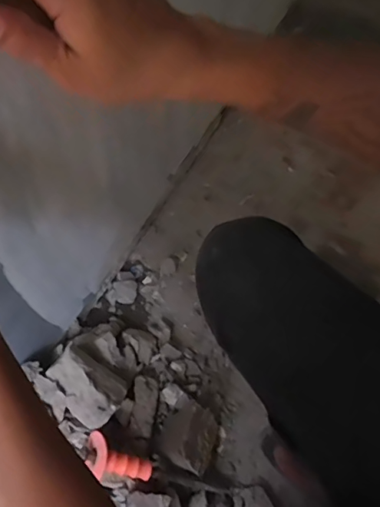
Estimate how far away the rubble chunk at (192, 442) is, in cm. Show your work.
Edge pixels: (207, 409), (174, 464)
Physical size ≈ 10.8 cm
Apparent size = √((207 − 174)² + (464 − 409)²) = 64 px
Focal length ≈ 450 px
Distance = focal length × physical size / apparent size = 450 × 10.8 / 64 = 75.9 cm
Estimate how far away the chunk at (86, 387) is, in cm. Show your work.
Edge pixels: (54, 361), (115, 411)
Physical size ≈ 13.0 cm
Apparent size = √((115 − 54)² + (411 − 361)²) = 79 px
Distance = focal length × physical size / apparent size = 450 × 13.0 / 79 = 74.1 cm
